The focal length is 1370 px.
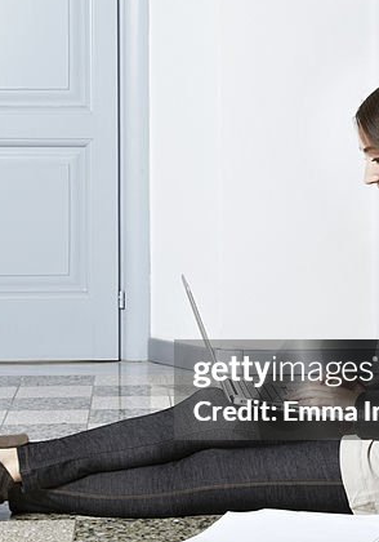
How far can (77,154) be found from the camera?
4.95 meters

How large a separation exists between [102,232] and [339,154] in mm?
991

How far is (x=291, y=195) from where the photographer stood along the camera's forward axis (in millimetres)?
4457

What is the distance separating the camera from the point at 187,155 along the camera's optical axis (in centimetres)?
479

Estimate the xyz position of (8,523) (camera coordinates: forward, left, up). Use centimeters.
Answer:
(282, 36, -50)

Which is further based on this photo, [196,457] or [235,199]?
[235,199]

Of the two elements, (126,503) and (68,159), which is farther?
(68,159)

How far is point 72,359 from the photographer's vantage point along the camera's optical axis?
5003 millimetres

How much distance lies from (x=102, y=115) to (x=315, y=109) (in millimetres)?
869

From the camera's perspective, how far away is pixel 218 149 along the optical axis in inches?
177

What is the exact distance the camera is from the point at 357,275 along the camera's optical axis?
448 centimetres

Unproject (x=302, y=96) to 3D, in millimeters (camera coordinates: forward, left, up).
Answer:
(4443, -369, 571)

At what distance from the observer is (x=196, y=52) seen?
4.73 meters

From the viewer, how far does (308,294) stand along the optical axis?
448 cm

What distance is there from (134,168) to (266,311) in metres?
0.82

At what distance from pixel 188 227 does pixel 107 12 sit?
0.84m

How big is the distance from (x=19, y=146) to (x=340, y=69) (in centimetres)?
123

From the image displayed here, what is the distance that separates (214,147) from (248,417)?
212cm

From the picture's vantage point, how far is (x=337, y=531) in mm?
2498

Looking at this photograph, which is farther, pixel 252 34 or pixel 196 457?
pixel 252 34

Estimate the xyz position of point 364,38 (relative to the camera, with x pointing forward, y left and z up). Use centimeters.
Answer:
(443, -57, 76)
